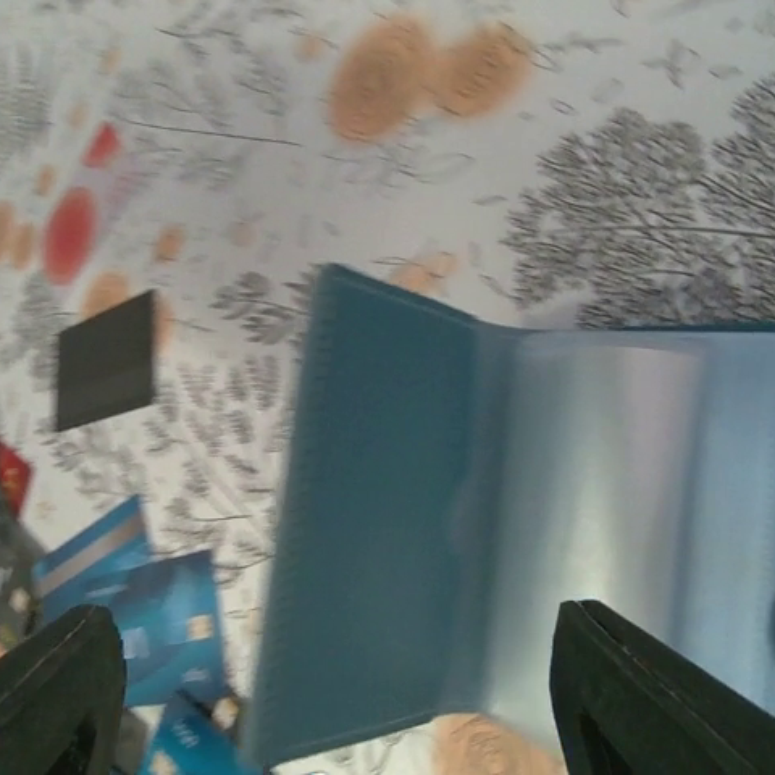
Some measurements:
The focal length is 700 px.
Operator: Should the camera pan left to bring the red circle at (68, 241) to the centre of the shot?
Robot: yes
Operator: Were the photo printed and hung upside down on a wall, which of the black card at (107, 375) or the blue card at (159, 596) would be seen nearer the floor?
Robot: the black card
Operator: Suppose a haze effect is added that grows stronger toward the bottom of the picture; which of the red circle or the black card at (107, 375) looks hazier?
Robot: the black card
